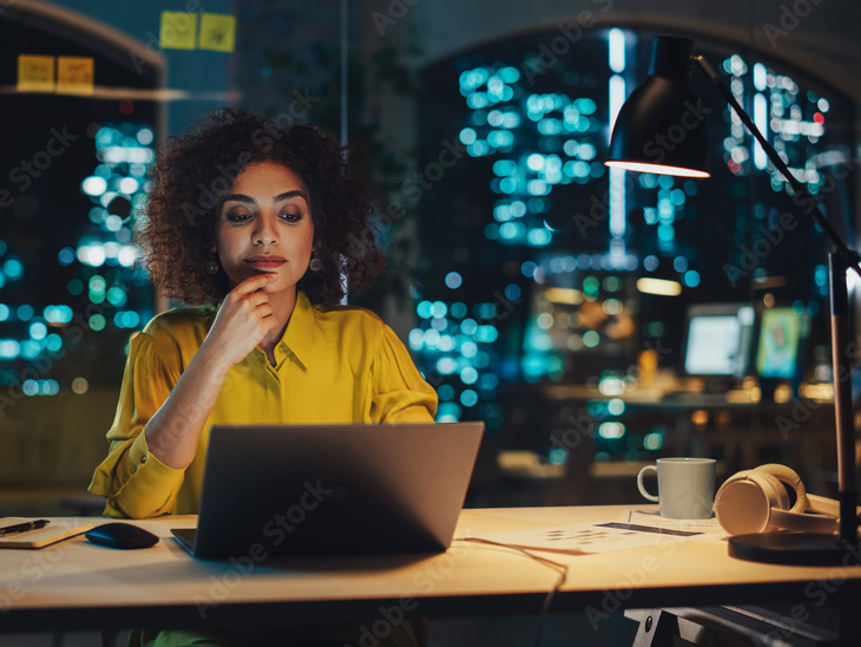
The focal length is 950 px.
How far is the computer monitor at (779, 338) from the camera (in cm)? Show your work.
Opposite edges: (786, 307), (777, 378)
Real size ≈ 32.3 cm
Size in pixels = √((786 - 777)² + (378 - 307)²) = 72 px
Depth = focal length × real size / size in pixels = 950 × 32.3 / 72 = 426.2 cm
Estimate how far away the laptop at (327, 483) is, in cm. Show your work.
Opposite edges: (173, 534), (482, 423)
Real size ≈ 40.0 cm
Size in pixels = √((482 - 173)² + (534 - 423)²) = 328 px
Depth = focal length × real size / size in pixels = 950 × 40.0 / 328 = 115.9 cm
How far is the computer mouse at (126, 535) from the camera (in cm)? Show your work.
Opposite edges: (84, 533), (158, 537)
Real size ≈ 10.2 cm
Size in pixels = √((158 - 84)² + (537 - 533)²) = 74 px
Depth = focal length × real size / size in pixels = 950 × 10.2 / 74 = 130.9 cm
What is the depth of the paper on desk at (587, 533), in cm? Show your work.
Opposite edges: (509, 546), (714, 519)
Real size ≈ 30.5 cm
Size in pixels = √((714 - 509)² + (546 - 519)²) = 207 px
Depth = focal length × real size / size in pixels = 950 × 30.5 / 207 = 140.0 cm
